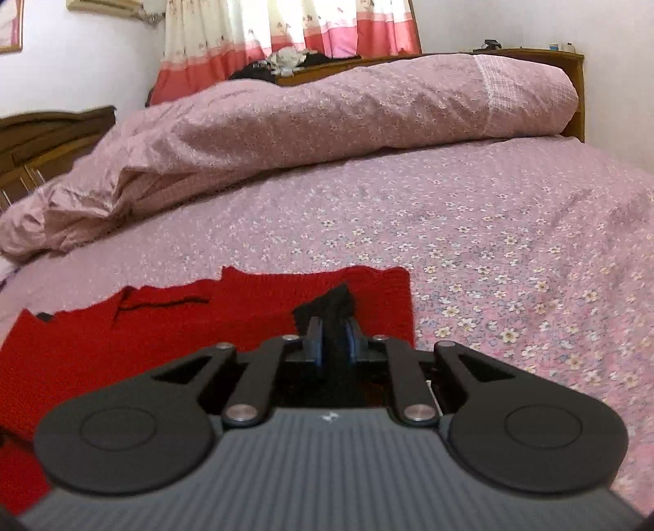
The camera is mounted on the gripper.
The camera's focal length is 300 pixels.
is the pink duvet at x=327, y=114 closer than 22 cm to the camera
no

depth from camera for pixel x=380, y=175
I need it in centimeters.
about 44.0 cm

Find the distance between pixel x=267, y=53 and the camera. I need it in centimeters.
about 220.5 cm

Measure the pink duvet at x=327, y=114 to pixel x=155, y=175, straight line. I need it in centimeters.
about 34.7 cm

Distance from camera: which is greater, pixel x=216, y=242 or pixel x=272, y=28?
pixel x=272, y=28

